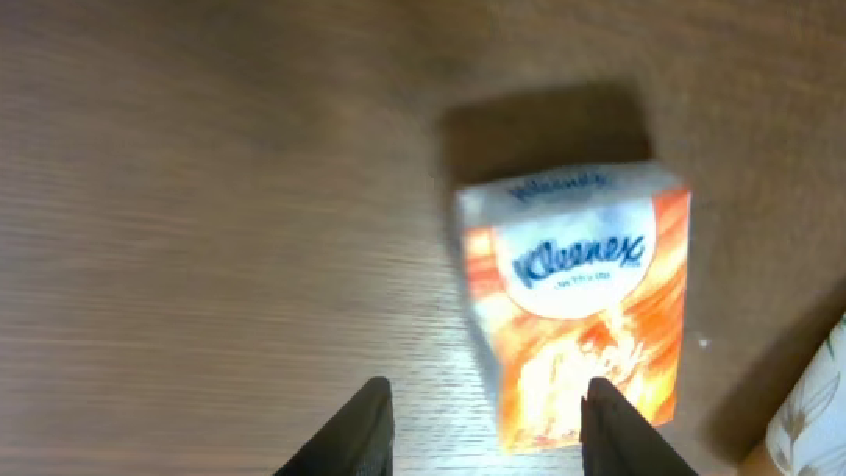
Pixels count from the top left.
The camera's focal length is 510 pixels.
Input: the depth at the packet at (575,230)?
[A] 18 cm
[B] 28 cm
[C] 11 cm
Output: C
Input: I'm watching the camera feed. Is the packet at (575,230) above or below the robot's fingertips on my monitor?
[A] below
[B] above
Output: B
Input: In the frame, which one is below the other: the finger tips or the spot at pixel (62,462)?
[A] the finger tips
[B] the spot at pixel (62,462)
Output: B
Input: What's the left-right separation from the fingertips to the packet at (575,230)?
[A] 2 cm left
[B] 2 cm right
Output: B
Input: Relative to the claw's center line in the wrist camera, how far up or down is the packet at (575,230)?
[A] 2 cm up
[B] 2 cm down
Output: A
